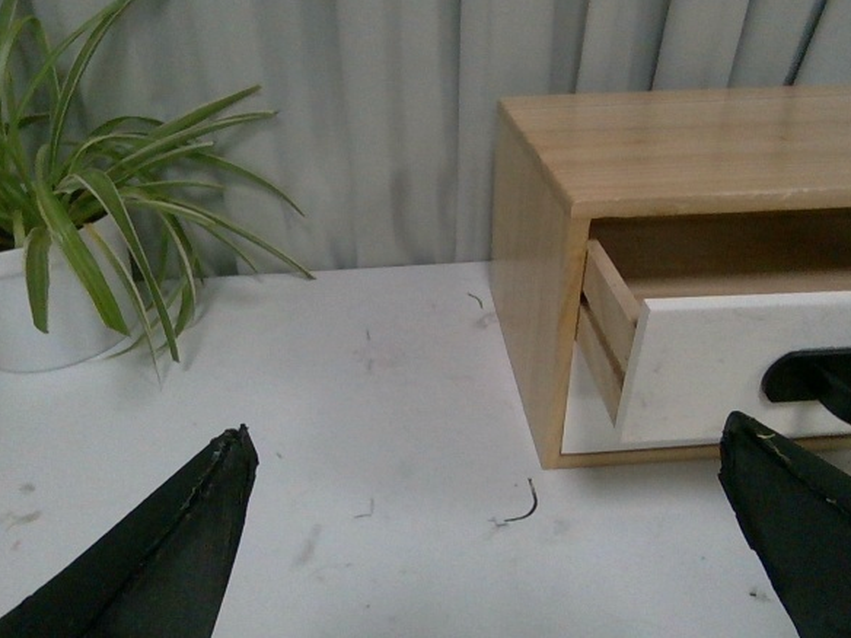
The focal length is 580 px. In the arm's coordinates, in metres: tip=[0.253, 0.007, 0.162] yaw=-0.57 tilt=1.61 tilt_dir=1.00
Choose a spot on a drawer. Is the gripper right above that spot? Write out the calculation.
Drawer: at (746, 361)
Where the gripper would land: below the picture
Error right in the picture ≈ 0.141 m
Error up in the picture ≈ 0.137 m
Picture right, in the arm's axes = (cos(yaw), sin(yaw)) = (cos(-0.57), sin(-0.57)) = (0.842, -0.540)
Picture up, in the arm's axes = (-sin(yaw), cos(yaw)) = (0.540, 0.842)
Move = error right × picture right + error up × picture up = 0.141 × (0.842, -0.540) + 0.137 × (0.540, 0.842) = (0.193, 0.039) m
Target = tip + move = (0.253, 0.007) + (0.193, 0.039) = (0.446, 0.046) m
Distance to move = √(0.193² + 0.039²) = 0.197 m
Lined up (within 0.02 m)? 0.197 ≥ 0.02, so no
